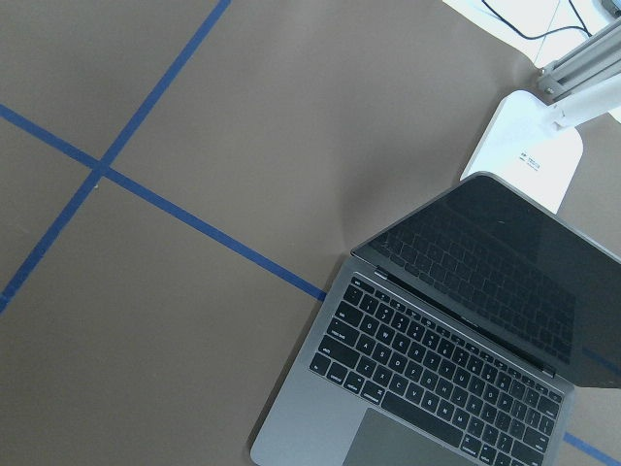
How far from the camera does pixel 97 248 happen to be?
0.412 meters

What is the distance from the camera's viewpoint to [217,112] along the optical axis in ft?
1.527

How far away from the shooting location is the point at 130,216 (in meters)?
0.425

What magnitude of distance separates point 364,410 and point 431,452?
8.2 centimetres

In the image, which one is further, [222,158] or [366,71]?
[366,71]

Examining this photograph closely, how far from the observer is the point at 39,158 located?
41.4cm

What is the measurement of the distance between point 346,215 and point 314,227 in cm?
3.9

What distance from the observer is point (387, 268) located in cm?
46.3

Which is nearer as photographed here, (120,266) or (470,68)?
(120,266)

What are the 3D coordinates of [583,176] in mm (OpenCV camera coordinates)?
(349, -75, 574)

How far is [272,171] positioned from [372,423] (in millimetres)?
270

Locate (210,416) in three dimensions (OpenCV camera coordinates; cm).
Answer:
(-9.1, 16.5, 40.9)

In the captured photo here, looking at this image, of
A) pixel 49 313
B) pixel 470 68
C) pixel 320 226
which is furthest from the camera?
pixel 470 68

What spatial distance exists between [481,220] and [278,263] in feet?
0.672

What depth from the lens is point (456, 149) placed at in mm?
532

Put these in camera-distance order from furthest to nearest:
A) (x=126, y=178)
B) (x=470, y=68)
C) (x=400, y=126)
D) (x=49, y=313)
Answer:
1. (x=470, y=68)
2. (x=400, y=126)
3. (x=126, y=178)
4. (x=49, y=313)

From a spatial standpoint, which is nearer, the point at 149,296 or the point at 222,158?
the point at 149,296

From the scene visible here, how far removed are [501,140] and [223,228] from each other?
34.2 centimetres

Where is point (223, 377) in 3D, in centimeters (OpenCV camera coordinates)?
(-8.1, 13.2, 41.9)

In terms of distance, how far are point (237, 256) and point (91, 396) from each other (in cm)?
17.5

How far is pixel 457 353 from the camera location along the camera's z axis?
0.475 m

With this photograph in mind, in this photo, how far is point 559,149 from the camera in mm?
553

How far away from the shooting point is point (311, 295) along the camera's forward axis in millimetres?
455
